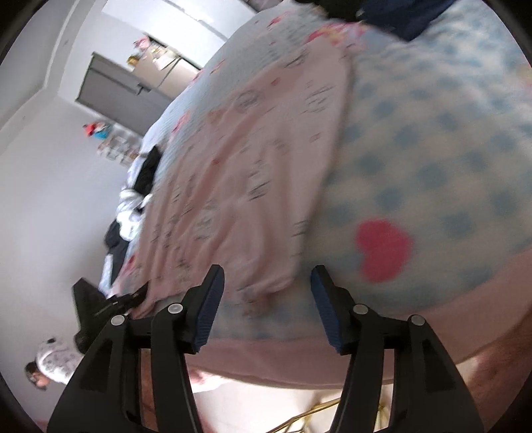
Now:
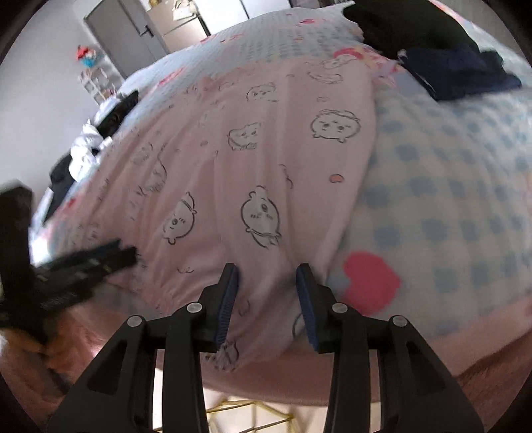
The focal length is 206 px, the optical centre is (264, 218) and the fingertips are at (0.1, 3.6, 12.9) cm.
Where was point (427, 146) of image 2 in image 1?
[406, 91]
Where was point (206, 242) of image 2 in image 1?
[234, 241]
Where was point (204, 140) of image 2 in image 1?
[220, 161]
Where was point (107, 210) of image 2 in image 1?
[160, 248]
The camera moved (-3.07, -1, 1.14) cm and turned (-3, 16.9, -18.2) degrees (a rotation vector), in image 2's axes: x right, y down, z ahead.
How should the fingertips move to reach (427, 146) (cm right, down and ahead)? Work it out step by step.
Same point in image 1: (406, 91)
Lens distortion: noticeable, but triangulation still works here
With the camera's turn undone = (406, 91) rotated by (3, -16.9, 18.2) degrees = (361, 133)
Parallax in x = 361 − 427 = -66 px
Pixels from centre = 361 − 264 = 97 px
Depth = (focal length × move right − pixels from centre × move ahead) ÷ parallax = (206 × (-3.07) − 97 × 1.14) ÷ (-66) = (-632.42 − 110.58) ÷ (-66) = -743 ÷ (-66) = 11.3 cm
Right of the camera ≈ 12.5 cm
Down from the camera ≈ -5.5 cm
From the fingertips = (right, down, depth) − fingertips = (12.5, -5.5, 11.3) − (0.1, 3.6, 12.9) = (12.4, -9.1, -1.6) cm
Between the fingers? no
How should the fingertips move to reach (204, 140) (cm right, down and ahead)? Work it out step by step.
Same point in image 1: (220, 161)
Lens distortion: too large to triangulate
Estimated depth ≈ 19.7 cm
Right of the camera ≈ -6.2 cm
Down from the camera ≈ -8.1 cm
From the fingertips = (right, down, depth) − fingertips = (-6.2, -8.1, 19.7) − (0.1, 3.6, 12.9) = (-6.3, -11.7, 6.8) cm
Between the fingers? no
